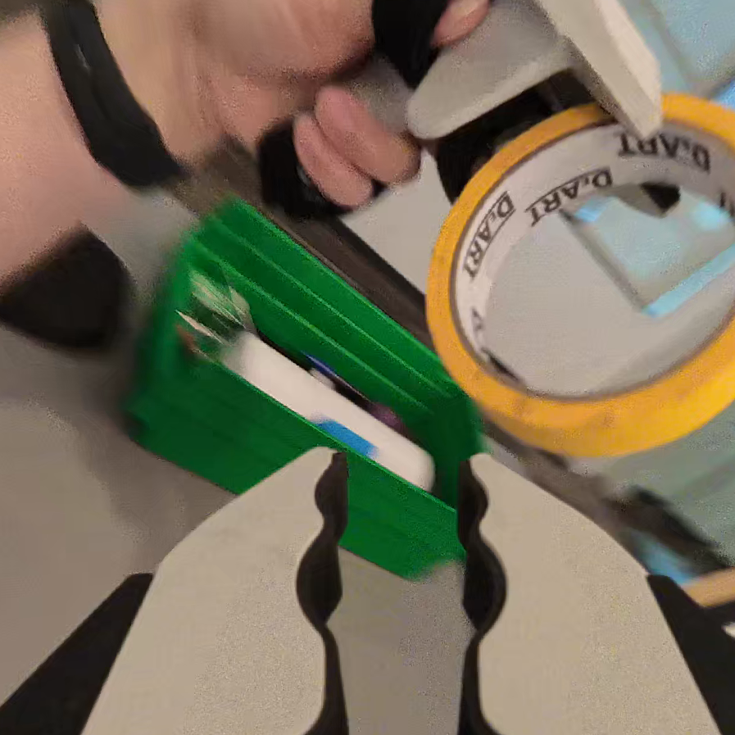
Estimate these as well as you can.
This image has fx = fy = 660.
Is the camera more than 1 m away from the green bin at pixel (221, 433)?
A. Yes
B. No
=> B
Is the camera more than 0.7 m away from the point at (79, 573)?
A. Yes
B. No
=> B
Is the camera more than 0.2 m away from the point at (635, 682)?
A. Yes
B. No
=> B
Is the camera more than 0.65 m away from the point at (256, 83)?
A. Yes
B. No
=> B
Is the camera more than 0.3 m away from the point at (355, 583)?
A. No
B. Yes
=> B
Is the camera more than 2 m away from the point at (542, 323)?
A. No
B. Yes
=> B
